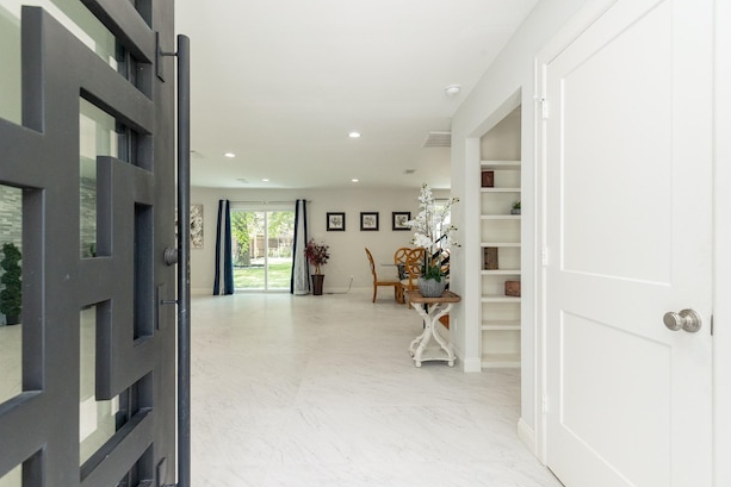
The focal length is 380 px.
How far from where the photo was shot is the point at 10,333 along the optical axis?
0.55m

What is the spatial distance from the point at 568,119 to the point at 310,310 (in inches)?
220

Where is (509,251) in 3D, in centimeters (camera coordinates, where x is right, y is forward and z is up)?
(142, 377, -8)

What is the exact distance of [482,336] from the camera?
3.74 m

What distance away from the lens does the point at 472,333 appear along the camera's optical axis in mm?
3468

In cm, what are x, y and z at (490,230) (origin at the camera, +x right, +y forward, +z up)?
(123, 375, 13)

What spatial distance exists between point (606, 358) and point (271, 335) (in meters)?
4.04

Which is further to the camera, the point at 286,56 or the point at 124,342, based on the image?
the point at 286,56

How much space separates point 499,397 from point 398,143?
3098mm

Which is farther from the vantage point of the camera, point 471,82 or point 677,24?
point 471,82

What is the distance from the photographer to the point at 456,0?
197 cm

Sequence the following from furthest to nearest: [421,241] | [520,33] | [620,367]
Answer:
1. [421,241]
2. [520,33]
3. [620,367]

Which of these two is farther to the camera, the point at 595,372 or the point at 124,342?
the point at 595,372

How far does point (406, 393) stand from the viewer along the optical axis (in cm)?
293

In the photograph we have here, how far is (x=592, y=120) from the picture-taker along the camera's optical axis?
1.61 m

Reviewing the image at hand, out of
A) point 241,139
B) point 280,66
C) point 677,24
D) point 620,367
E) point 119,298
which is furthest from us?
point 241,139

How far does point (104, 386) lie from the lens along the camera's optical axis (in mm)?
703

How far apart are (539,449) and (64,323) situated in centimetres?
221

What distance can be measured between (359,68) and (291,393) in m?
2.47

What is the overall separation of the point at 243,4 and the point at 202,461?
2412mm

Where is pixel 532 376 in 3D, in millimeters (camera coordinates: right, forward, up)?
(938, 2154, -750)

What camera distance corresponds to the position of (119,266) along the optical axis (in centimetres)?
73

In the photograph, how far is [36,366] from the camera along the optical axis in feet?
1.79
